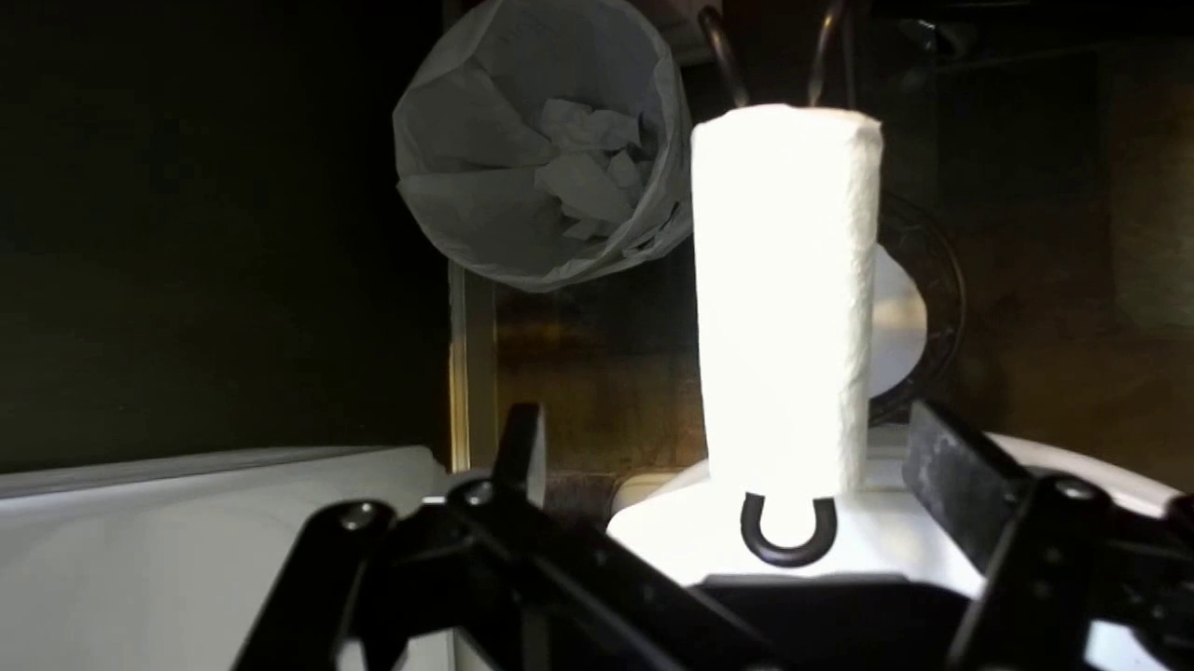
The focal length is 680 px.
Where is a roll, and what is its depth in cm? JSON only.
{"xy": [785, 159], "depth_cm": 21.7}
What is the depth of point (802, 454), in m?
0.218
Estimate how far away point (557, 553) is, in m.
0.093
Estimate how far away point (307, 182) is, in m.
0.666
